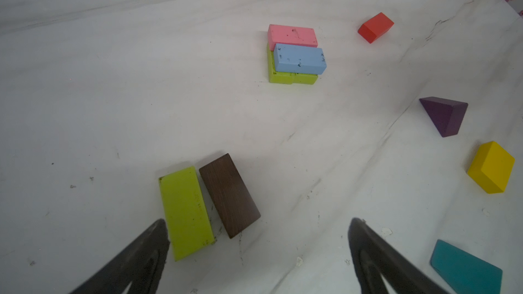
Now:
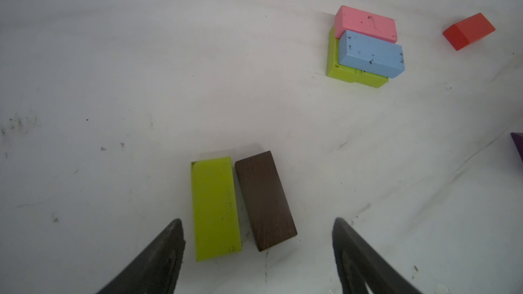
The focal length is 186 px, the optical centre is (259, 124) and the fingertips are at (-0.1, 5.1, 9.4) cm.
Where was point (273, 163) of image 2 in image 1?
[232, 163]
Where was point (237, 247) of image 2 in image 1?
[211, 240]
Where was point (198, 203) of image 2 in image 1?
[170, 210]
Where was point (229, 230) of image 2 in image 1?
[201, 227]
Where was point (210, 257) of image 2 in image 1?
[188, 254]
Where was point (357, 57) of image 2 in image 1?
[288, 63]
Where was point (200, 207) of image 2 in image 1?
[172, 213]
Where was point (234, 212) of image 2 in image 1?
[204, 211]
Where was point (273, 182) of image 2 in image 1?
[234, 179]
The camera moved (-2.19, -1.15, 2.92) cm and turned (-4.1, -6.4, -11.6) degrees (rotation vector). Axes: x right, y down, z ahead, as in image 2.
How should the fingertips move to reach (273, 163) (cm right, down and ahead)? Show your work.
In image 1: (232, 163)
Lens distortion: small
Without the rotation = (232, 163) rotated by (4.1, 6.4, 11.6) degrees = (247, 145)
Shift in x = 247 − 273 = -26 px
Pixels from centre = 247 − 259 = -12 px
Depth = (focal length × move right − pixels from centre × move ahead) ÷ shift = (186 × (-2.19) − (-12) × 2.92) ÷ (-26) = (-407.34 − (-35.04)) ÷ (-26) = -372.3 ÷ (-26) = 14.3 cm
Right of the camera ≈ 1.1 cm
Down from the camera ≈ 2.8 cm
Offset = (right, down, depth) − fingertips = (1.1, 2.8, 14.3) − (-0.1, 5.1, 9.4) = (1.2, -2.3, 4.9) cm
Would the fingertips close on that exact spot? no
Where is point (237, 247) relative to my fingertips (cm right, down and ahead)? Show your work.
In image 1: (211, 240)
Lens distortion: small
Without the rotation = (211, 240) rotated by (4.1, 6.4, 11.6) degrees = (214, 210)
Shift in y = 210 − 247 = -37 px
Pixels from centre = 210 − 124 = 86 px
Depth = (focal length × move down − pixels from centre × move ahead) ÷ shift = (186 × (-1.15) − 86 × 2.92) ÷ (-37) = (-213.9 − 251.12) ÷ (-37) = -465.02 ÷ (-37) = 12.6 cm
Right of the camera ≈ -1.4 cm
Down from the camera ≈ 7.9 cm
Offset = (right, down, depth) − fingertips = (-1.4, 7.9, 12.6) − (-0.1, 5.1, 9.4) = (-1.3, 2.8, 3.2) cm
Would the fingertips close on that exact spot? no
